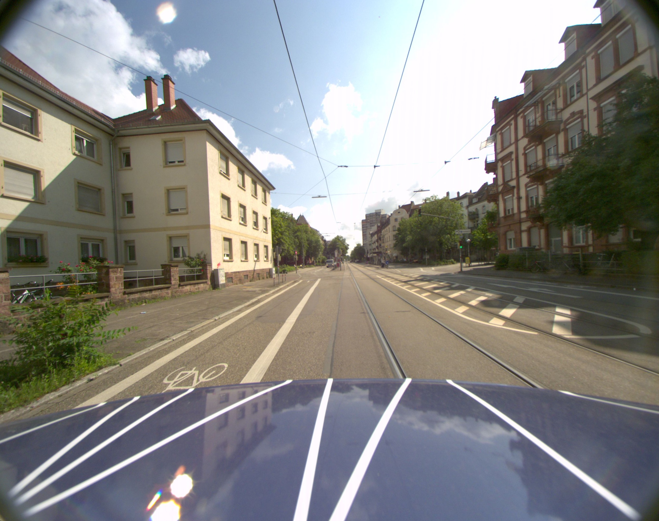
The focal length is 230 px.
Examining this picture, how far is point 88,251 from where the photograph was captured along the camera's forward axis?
14847 millimetres

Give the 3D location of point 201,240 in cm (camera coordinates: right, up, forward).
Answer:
(-848, 151, 1516)

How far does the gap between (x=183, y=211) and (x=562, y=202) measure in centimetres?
2234

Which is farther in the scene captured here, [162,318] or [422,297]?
[422,297]

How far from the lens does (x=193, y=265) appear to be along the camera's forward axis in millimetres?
13621

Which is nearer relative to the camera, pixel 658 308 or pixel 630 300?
pixel 658 308

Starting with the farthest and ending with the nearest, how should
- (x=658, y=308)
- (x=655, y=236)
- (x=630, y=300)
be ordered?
(x=655, y=236)
(x=630, y=300)
(x=658, y=308)

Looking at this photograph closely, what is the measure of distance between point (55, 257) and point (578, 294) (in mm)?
23030

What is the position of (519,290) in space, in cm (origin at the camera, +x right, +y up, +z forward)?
(833, -119, 1021)

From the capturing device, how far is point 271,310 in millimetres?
8324

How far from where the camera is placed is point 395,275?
21901mm

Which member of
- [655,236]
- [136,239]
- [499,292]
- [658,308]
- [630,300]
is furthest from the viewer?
[136,239]

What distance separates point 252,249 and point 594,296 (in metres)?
20.6

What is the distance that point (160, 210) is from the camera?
47.5 feet

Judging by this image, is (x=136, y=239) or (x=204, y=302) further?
(x=136, y=239)

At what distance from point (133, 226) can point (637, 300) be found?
2336 centimetres

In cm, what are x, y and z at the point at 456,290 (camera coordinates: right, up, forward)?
(610, -130, 1121)

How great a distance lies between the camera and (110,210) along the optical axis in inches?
560

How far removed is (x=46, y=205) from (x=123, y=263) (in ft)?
14.9

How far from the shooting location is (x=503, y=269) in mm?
20828

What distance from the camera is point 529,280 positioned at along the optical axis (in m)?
13.2

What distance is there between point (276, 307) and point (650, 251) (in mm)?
17402

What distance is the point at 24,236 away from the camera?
10429mm
